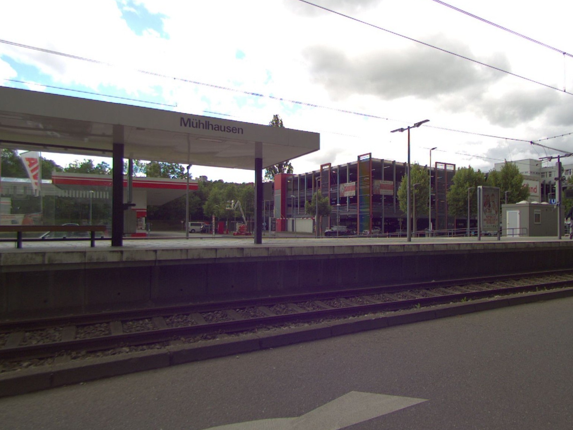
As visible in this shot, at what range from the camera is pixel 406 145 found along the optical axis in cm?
1383

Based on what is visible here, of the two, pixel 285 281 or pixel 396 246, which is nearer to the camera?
pixel 285 281

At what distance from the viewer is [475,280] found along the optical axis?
10.6 m

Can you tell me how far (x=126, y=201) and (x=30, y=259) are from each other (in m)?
2.95

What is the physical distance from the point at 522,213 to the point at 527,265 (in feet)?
54.9

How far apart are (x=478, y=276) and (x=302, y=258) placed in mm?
5536

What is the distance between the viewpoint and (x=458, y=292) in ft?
26.5

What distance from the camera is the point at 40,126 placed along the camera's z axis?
7.76m

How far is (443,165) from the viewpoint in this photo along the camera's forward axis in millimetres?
61449

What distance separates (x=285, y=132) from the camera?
8.98 meters

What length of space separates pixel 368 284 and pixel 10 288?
23.9 feet

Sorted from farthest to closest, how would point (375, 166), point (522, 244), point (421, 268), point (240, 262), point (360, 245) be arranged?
point (375, 166)
point (522, 244)
point (421, 268)
point (360, 245)
point (240, 262)

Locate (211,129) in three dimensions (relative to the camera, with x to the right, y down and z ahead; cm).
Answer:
(-165, -180, 814)

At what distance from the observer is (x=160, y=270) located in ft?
25.9

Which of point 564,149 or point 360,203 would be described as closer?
point 564,149

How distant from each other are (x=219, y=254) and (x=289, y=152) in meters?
3.75

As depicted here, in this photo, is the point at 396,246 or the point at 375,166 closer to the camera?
the point at 396,246

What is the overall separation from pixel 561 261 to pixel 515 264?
352 centimetres

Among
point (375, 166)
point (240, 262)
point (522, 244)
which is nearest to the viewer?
point (240, 262)

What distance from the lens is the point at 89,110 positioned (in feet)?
23.1

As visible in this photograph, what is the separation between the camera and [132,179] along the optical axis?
1425 inches

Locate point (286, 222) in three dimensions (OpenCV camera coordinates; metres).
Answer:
(-0.04, 1.45, 75.00)

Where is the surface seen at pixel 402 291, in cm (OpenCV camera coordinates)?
(282, 178, 891)
